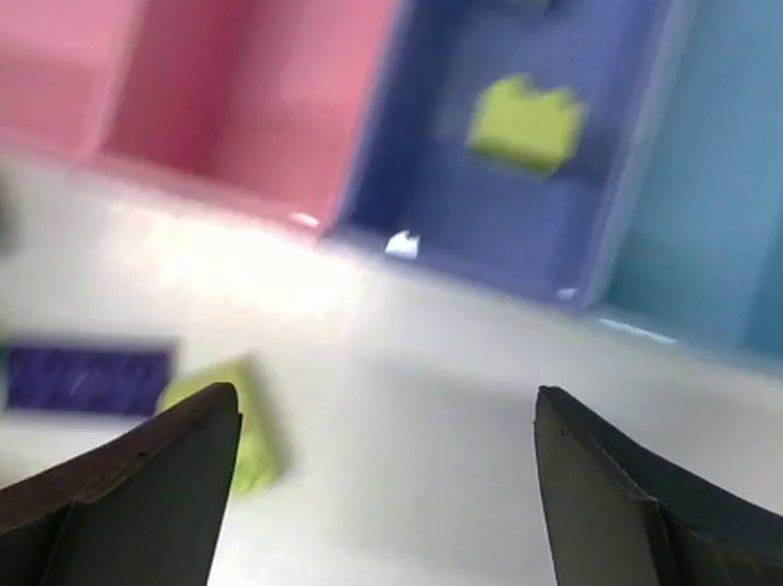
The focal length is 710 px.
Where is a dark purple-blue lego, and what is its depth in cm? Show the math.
Location: (53, 375)
Opposite edges: (8, 375), (167, 382)
Apparent size = sqrt((167 - 8)^2 + (382 - 375)^2) = 159 px
Real size: about 6.3 cm
Distance from the camera = focal length * real size / apparent size = 710 * 6.3 / 159 = 28.1 cm
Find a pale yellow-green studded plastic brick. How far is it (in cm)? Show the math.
Location: (525, 127)
Opposite edges: (476, 106), (579, 138)
Apparent size = sqrt((579 - 476)^2 + (138 - 106)^2) = 108 px
Real size: about 3.5 cm
Distance from the camera = focal length * real size / apparent size = 710 * 3.5 / 108 = 23.0 cm
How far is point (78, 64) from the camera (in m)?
0.271
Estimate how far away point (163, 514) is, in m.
0.104
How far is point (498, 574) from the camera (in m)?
0.268
